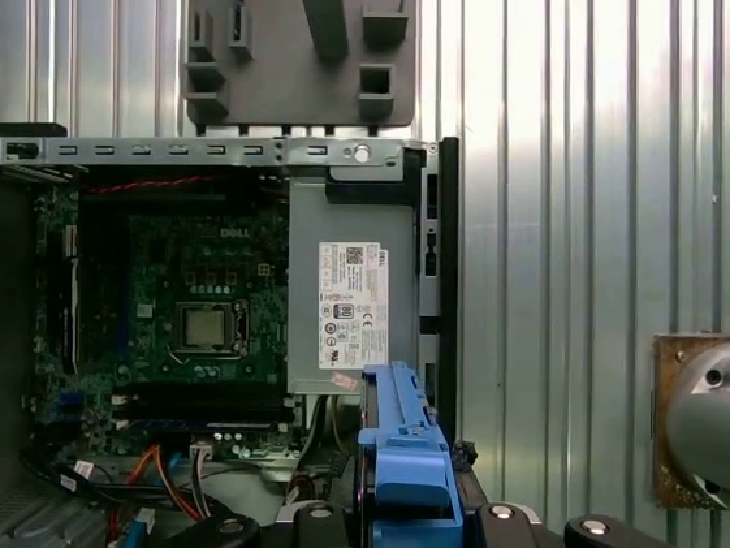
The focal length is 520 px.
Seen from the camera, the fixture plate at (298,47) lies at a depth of 46.6cm.
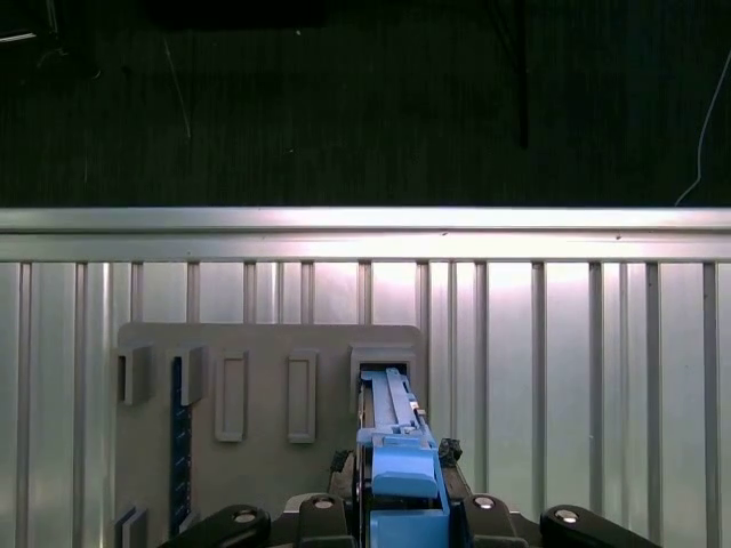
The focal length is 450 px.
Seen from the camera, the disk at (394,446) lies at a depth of 13.7cm.
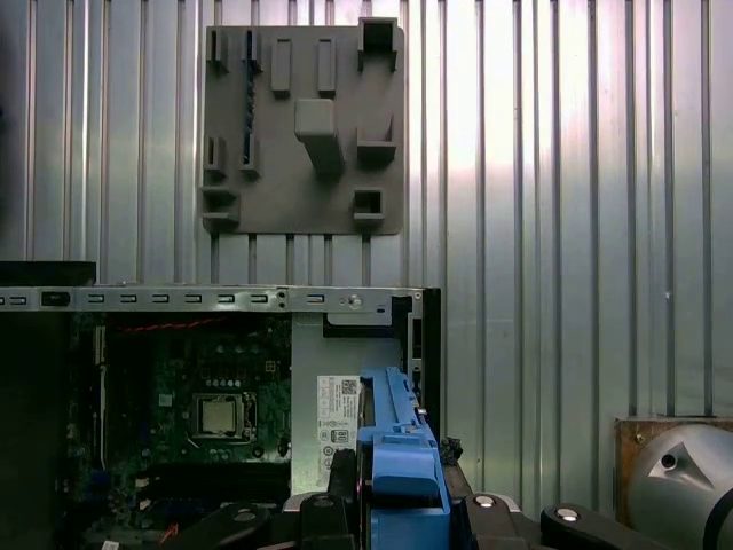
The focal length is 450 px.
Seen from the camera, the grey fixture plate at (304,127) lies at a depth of 32.9cm.
